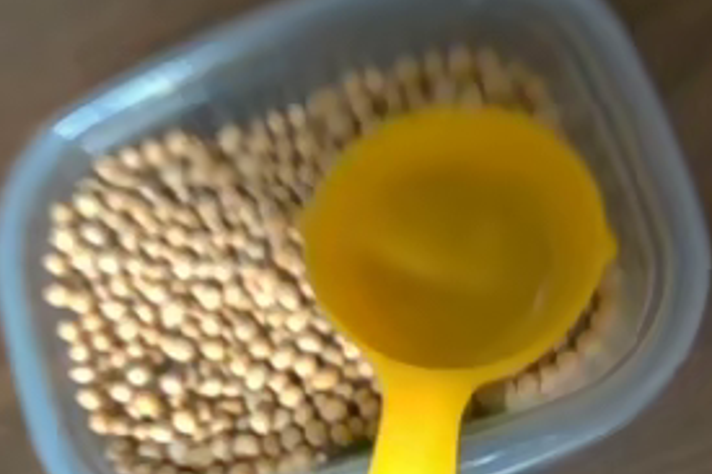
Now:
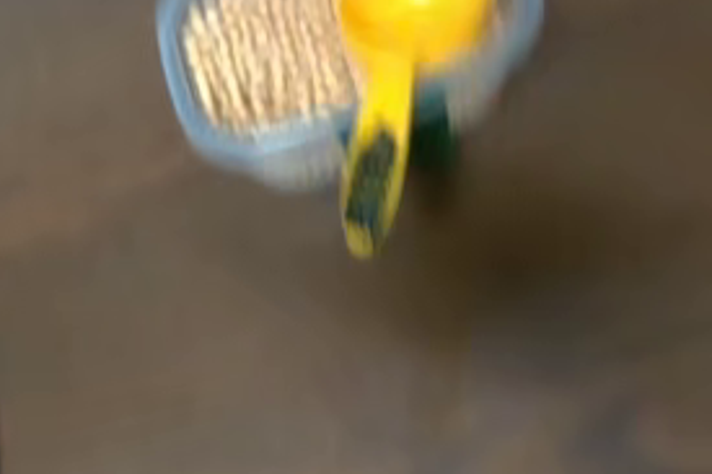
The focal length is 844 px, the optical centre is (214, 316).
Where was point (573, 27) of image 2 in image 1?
[709, 188]
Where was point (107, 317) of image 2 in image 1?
out of view
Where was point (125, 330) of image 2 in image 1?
out of view
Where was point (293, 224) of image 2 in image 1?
out of view
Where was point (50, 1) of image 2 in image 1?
out of view
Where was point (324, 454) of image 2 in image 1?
out of view
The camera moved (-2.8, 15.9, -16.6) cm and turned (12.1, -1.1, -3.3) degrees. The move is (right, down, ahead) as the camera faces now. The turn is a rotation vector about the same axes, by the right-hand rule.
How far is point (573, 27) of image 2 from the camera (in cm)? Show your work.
Match in image 1: (709, 188)
Lens distortion: small
With the camera's turn undone = (709, 188) rotated by (-12.1, 1.1, 3.3) degrees = (729, 396)
Shift in y = 396 - 27 = 369 px
Pixels from centre = 396 - 316 = 80 px
Depth = (focal length * move down - pixels from centre * move ahead) / shift = (844 * 15.9 - 80 * (-16.6)) / 369 = (13419.6 - (-1328)) / 369 = 14747.6 / 369 = 40.0 cm
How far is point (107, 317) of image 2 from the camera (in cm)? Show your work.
Match in image 1: out of view, so can't triangulate
Depth by eye: about 43.0 cm
